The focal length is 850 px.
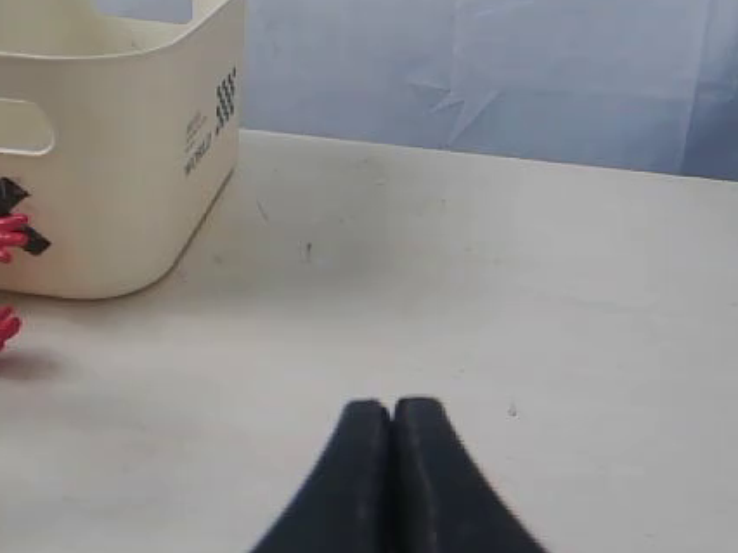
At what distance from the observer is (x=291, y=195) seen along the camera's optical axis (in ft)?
2.001

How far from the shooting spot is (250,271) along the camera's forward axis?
0.519 m

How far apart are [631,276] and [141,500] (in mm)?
330

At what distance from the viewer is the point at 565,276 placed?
0.538m

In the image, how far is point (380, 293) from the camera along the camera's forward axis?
50.8 centimetres

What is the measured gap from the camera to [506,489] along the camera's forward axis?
1.248ft

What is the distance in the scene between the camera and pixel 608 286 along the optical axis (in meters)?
0.529

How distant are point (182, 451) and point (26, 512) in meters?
0.066

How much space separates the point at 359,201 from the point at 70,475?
298 millimetres

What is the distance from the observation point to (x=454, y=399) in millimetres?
430

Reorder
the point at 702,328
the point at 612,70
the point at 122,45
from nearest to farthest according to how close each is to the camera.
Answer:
the point at 702,328
the point at 122,45
the point at 612,70

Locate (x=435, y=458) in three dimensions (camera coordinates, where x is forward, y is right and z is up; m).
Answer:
(0.097, 0.008, -0.020)

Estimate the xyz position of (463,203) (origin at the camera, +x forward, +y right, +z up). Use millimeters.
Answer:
(617, 69, 53)

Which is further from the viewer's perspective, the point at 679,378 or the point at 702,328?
the point at 702,328

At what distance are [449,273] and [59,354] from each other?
0.752ft

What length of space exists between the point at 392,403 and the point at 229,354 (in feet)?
0.298

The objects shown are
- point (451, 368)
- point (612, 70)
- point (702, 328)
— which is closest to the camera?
point (451, 368)

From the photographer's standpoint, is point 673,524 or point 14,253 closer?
point 673,524

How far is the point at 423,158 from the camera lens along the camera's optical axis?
0.682 meters

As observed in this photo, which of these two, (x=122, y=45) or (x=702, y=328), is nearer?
(x=702, y=328)

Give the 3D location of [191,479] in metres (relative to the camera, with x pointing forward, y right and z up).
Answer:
(0.376, -0.076, -0.087)

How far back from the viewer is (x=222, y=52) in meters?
0.525

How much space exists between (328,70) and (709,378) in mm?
484
